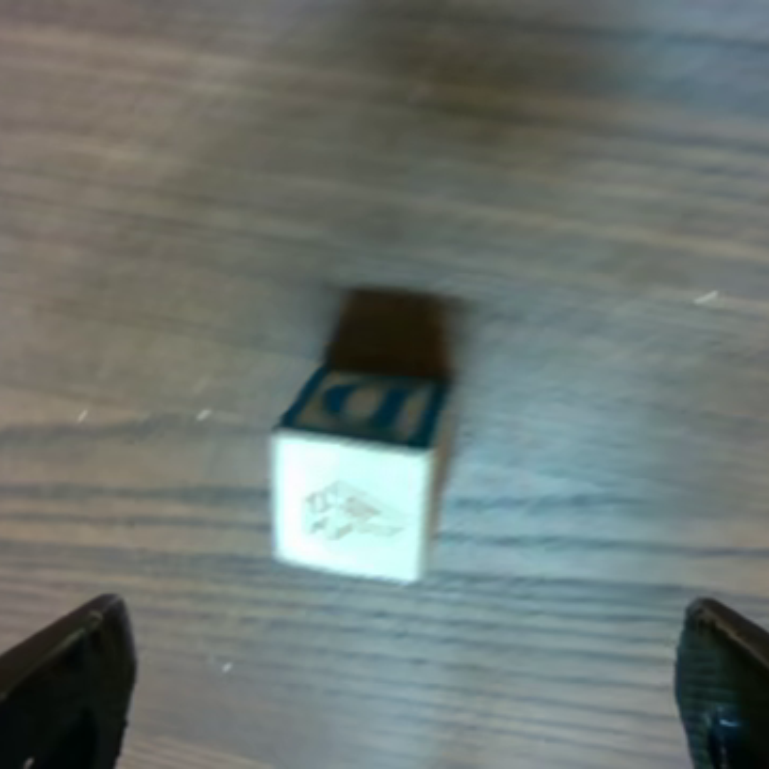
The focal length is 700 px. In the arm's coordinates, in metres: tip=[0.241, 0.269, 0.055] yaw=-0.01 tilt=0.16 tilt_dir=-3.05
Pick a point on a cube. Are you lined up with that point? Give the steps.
Cube: pixel (357, 434)
Going straight down, the gripper lands at: (432, 492)
Error right in the picture ≈ -0.015 m
Error up in the picture ≈ 0.009 m
Picture right, in the arm's axes = (cos(yaw), sin(yaw)) = (cos(-0.01), sin(-0.01)) = (1.000, -0.010)
Picture up, in the arm's axes = (-sin(yaw), cos(yaw)) = (0.010, 1.000)
Move = error right × picture right + error up × picture up = -0.015 × (1.000, -0.010) + 0.009 × (0.010, 1.000) = (-0.015, 0.009) m
Target = tip + move = (0.241, 0.269) + (-0.015, 0.009) = (0.226, 0.278) m
Distance to move = √((-0.015)² + 0.009²) = 0.017 m
Lined up (within 0.02 m)? 0.017 < 0.02, so yes
